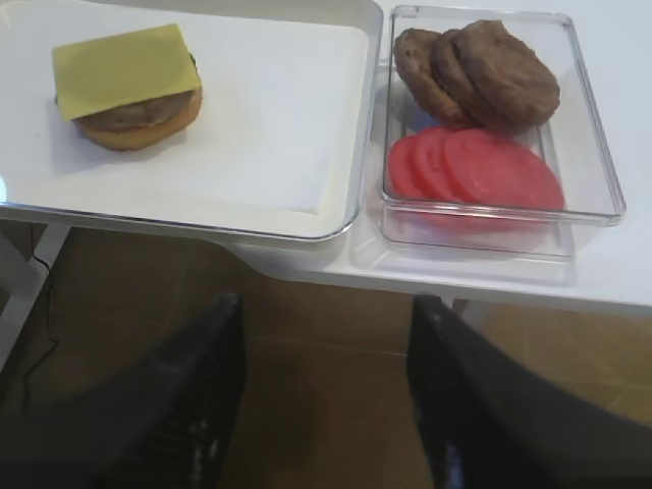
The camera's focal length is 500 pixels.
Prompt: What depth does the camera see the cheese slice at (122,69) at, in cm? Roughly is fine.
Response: 35 cm.

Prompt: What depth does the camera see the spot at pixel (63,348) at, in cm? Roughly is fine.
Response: 125 cm.

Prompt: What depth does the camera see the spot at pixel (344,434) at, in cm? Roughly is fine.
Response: 116 cm.

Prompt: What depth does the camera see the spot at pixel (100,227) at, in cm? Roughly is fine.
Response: 31 cm.

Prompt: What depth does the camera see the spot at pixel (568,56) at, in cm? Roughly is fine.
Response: 36 cm.

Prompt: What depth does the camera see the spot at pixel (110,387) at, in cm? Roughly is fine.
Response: 8 cm.

